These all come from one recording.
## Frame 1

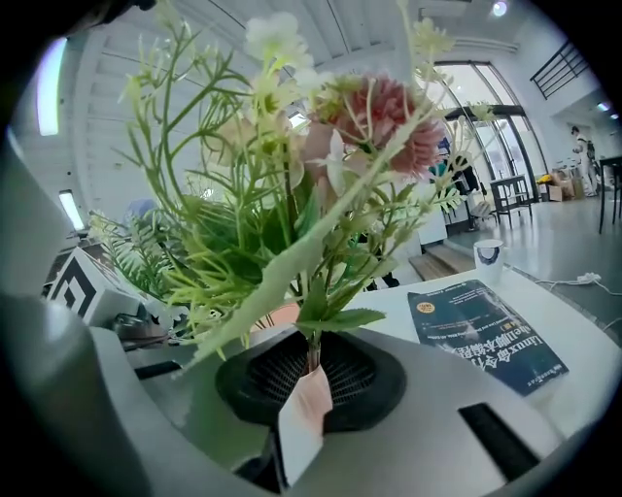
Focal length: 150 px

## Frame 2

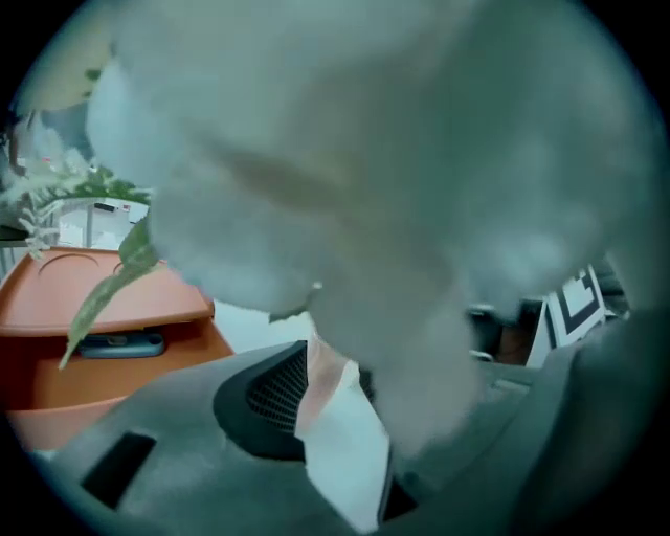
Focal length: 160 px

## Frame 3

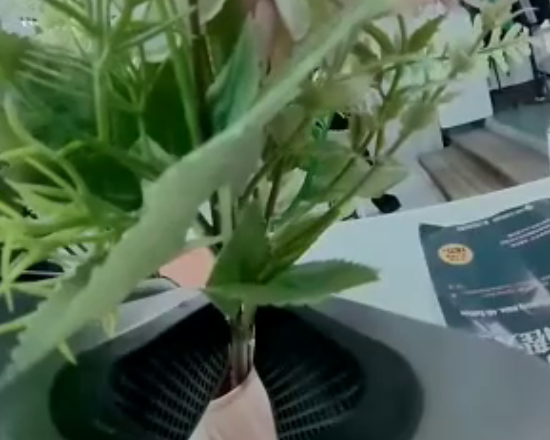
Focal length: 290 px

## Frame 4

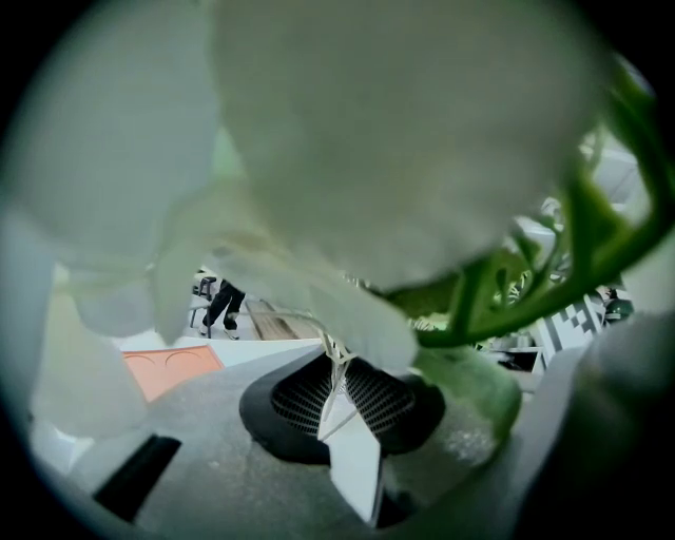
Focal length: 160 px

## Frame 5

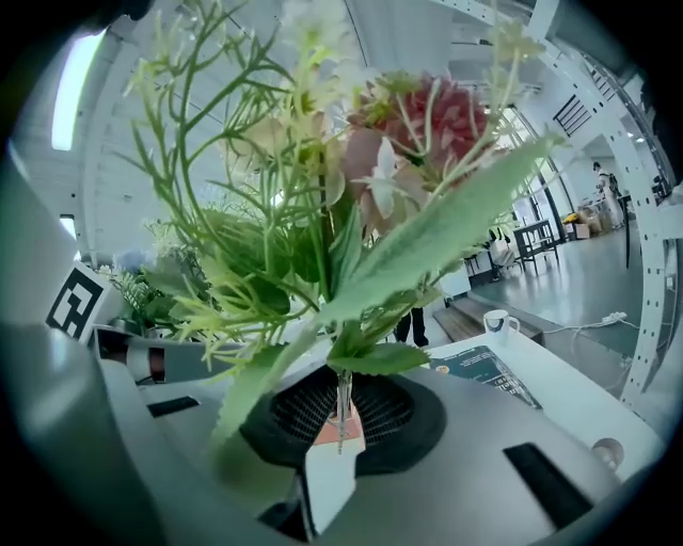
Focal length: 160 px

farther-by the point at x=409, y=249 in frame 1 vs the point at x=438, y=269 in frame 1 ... 0.81 metres
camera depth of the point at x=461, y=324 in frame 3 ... 0.20 metres
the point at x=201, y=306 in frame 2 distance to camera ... 0.15 metres
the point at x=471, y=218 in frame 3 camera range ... 0.32 metres
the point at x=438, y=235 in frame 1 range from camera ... 2.14 metres
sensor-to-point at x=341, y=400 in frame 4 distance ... 0.32 metres
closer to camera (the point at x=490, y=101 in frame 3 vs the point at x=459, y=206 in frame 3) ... The point at x=459, y=206 in frame 3
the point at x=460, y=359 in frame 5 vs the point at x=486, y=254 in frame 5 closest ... The point at x=460, y=359 in frame 5
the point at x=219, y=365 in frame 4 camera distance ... 0.26 metres
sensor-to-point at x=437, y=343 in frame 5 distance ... 1.81 metres
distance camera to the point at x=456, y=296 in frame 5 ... 2.52 metres
